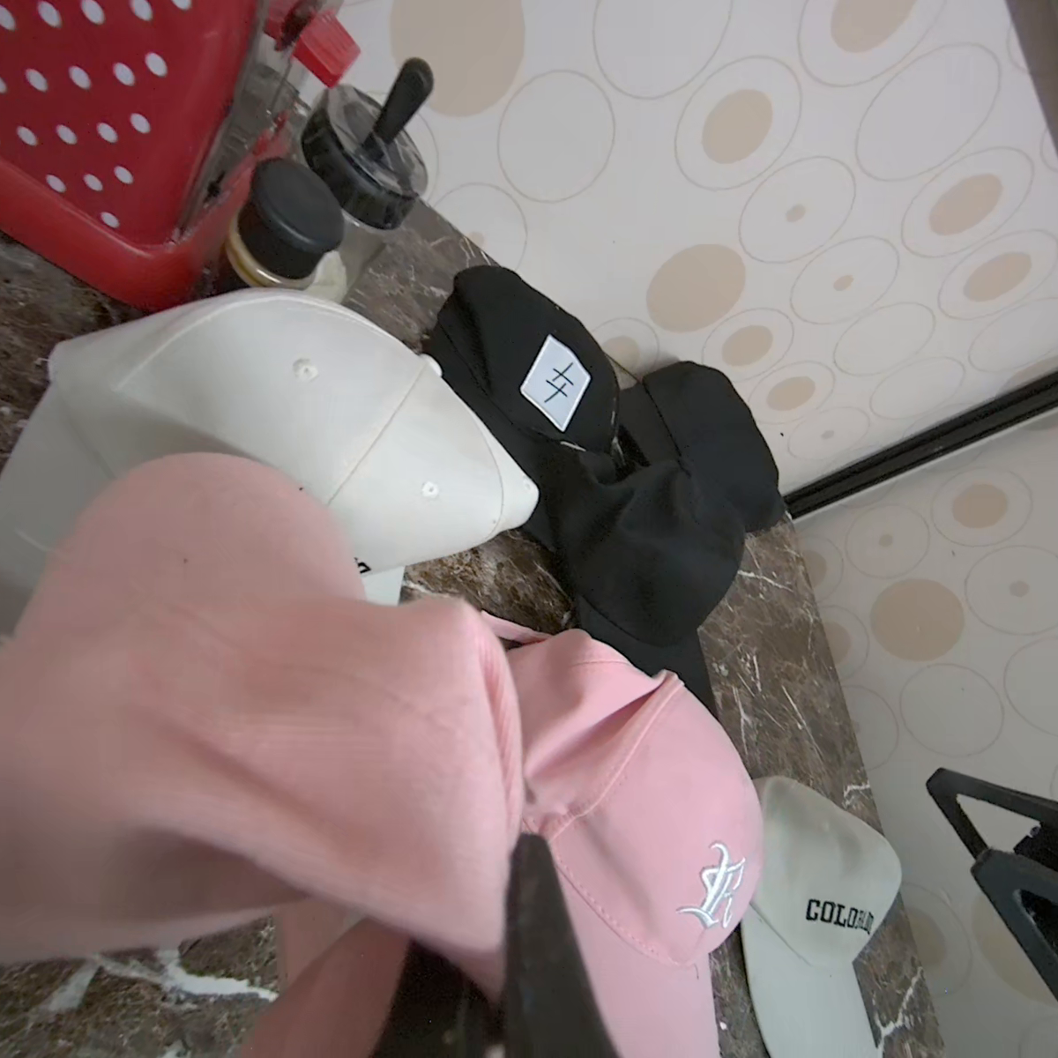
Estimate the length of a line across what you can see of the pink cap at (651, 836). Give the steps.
True size: about 20.6 cm
Edge pixels: (566, 632), (711, 981)
Size in the image = sqrt((711 - 566)^2 + (981 - 632)^2) = 378 px
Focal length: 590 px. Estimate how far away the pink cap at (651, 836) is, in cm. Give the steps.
Distance from the camera = focal length * true size / size in the image = 590 * 20.6 / 378 = 32.2 cm
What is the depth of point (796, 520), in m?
0.947
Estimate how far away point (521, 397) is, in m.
0.433
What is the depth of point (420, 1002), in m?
0.062
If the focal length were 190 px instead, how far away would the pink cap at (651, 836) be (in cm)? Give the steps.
Distance from the camera = focal length * true size / size in the image = 190 * 20.6 / 378 = 10.4 cm
